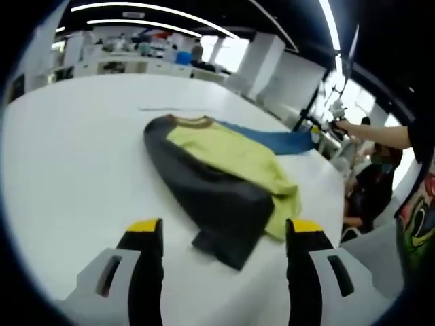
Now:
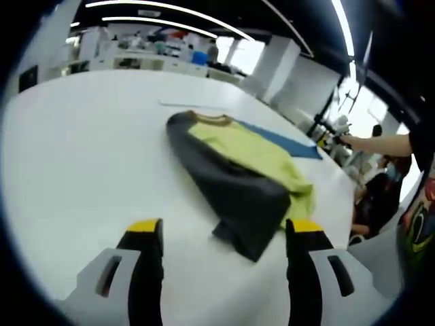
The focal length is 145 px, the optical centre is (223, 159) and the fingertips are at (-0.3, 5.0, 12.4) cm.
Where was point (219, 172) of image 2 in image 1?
[197, 179]
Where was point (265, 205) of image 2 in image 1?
[246, 212]
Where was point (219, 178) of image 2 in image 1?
[197, 185]
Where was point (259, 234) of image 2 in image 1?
[241, 242]
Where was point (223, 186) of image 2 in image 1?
[202, 194]
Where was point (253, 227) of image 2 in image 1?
[235, 235]
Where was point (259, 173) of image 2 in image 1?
[240, 177]
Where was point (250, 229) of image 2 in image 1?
[231, 238]
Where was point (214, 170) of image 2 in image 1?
[192, 176]
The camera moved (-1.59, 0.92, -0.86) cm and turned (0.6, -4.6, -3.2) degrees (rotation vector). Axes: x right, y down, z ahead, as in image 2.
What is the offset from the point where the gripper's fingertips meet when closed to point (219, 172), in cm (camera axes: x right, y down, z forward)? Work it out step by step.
In image 1: (197, 179)
Lens distortion: too large to triangulate
Depth by eye ≈ 19.9 cm
Right of the camera = (x − centre x) × depth ÷ focal length = (219 − 223) × 19.9 ÷ 145 = -0.5 cm
Down from the camera = (y − centre y) × depth ÷ focal length = (172 − 159) × 19.9 ÷ 145 = 1.8 cm
From the fingertips = (right, down, depth) − fingertips = (-0.5, 1.8, 19.9) − (-0.3, 5.0, 12.4) = (-0.2, -3.2, 7.5) cm
Between the fingers? no
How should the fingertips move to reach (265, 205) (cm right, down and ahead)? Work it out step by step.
In image 1: (246, 212)
Lens distortion: too large to triangulate
Depth by eye ≈ 17.4 cm
Right of the camera ≈ 5.4 cm
Down from the camera ≈ 5.9 cm
From the fingertips = (right, down, depth) − fingertips = (5.4, 5.9, 17.4) − (-0.3, 5.0, 12.4) = (5.7, 0.9, 5.0) cm
Between the fingers? no
